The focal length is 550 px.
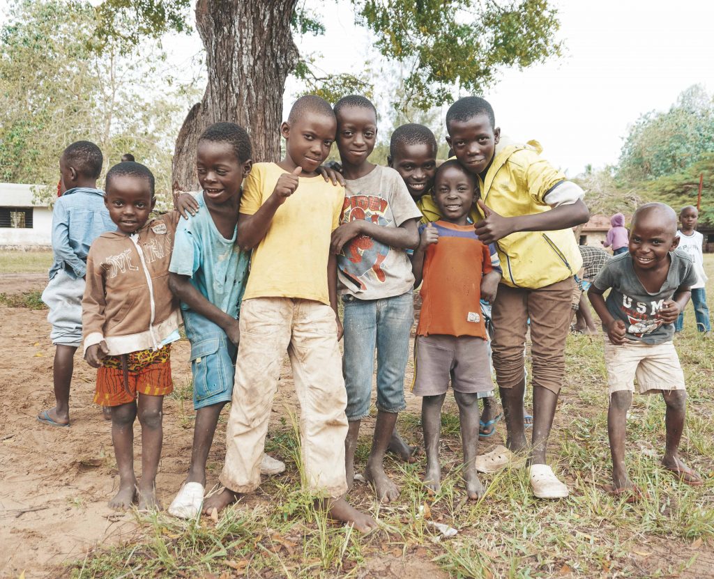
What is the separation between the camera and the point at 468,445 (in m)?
2.76

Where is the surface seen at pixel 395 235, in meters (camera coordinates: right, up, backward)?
(0.18, 0.26, -2.60)

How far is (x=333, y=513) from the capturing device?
7.85 feet

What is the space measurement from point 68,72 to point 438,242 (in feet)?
69.1

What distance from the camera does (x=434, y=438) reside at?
2.81m

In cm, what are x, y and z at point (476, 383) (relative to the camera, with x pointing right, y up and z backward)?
(60, -47, -274)

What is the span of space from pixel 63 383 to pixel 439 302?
252cm

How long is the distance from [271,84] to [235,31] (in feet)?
1.96

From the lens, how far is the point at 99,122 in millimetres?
18734

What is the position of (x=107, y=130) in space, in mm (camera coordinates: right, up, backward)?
(-8572, 5452, -18828)

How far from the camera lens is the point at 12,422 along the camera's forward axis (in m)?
3.55

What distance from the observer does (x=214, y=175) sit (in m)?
2.41

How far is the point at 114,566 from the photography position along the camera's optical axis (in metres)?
2.01

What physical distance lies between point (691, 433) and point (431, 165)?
231 cm

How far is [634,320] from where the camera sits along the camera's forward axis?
2869mm

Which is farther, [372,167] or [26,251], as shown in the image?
[26,251]

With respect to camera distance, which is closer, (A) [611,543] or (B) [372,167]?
(A) [611,543]

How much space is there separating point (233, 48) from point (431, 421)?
14.3 ft

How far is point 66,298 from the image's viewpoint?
11.9 ft

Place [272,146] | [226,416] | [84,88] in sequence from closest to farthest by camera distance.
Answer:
[226,416], [272,146], [84,88]

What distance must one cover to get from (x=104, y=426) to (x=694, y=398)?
4314 millimetres

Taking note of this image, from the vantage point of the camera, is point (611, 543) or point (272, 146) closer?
point (611, 543)

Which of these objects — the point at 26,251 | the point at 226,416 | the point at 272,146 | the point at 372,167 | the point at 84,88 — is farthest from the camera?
the point at 26,251
